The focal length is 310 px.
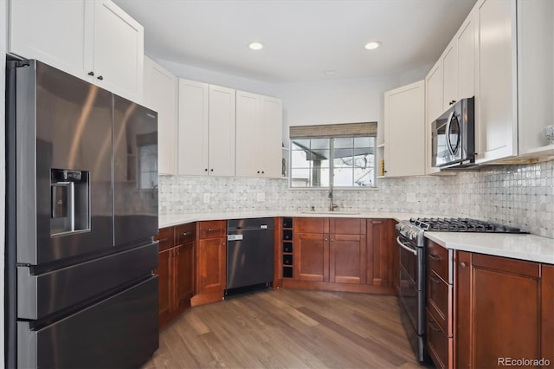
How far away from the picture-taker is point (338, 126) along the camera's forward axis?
4234mm

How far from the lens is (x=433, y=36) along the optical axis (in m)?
2.96

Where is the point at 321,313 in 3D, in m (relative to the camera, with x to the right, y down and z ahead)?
(0.42, 1.22, 2.95)

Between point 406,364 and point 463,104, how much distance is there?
179 cm

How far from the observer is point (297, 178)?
4.42m

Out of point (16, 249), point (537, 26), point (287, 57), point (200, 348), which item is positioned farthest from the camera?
point (287, 57)

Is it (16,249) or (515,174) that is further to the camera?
(515,174)

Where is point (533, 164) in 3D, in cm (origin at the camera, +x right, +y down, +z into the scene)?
(162, -13, 196)

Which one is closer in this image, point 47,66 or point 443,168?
point 47,66

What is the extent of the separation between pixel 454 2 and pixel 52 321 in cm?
327

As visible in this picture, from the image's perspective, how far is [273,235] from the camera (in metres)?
3.66

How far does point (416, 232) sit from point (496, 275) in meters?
0.74

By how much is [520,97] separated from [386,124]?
7.05ft

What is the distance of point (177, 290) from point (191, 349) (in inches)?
23.5

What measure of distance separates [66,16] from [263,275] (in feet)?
9.49

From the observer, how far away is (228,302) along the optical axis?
128 inches

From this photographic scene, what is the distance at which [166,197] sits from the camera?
350 centimetres

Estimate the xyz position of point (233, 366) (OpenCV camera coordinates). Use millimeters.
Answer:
(-291, 1213, 2076)

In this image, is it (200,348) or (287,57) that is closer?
(200,348)

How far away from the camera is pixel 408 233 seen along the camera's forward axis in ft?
8.01

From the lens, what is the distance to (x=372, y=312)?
299 centimetres

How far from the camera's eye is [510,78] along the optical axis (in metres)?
1.63

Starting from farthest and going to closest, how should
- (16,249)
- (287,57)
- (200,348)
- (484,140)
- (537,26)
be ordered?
(287,57) → (200,348) → (484,140) → (537,26) → (16,249)
